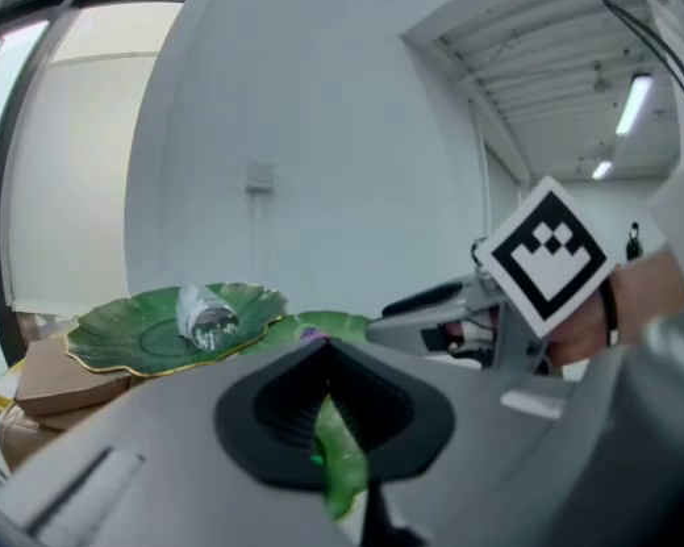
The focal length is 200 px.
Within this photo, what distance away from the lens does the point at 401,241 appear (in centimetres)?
90.6

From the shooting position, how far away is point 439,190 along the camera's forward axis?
106.8 centimetres

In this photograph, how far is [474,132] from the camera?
143.6 cm

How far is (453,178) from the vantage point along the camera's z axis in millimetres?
1166

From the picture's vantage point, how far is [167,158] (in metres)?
0.341

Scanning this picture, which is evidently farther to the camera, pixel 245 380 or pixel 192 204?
pixel 192 204

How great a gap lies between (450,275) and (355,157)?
101.1 centimetres

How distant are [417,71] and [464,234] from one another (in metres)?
1.194

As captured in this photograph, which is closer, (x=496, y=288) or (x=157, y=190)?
(x=496, y=288)

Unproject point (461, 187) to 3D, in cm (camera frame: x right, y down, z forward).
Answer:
(88.4, -59.7, 125.3)

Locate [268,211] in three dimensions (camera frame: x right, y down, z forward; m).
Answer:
(-0.217, -0.184, 0.541)

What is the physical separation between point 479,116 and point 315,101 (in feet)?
7.375

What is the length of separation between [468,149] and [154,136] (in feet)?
6.635

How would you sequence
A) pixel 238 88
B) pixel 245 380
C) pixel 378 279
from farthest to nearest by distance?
pixel 378 279 > pixel 238 88 > pixel 245 380

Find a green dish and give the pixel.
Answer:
[333, 458]

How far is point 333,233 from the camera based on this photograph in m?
0.683

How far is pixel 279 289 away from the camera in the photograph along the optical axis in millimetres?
604

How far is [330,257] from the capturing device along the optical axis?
69.3cm
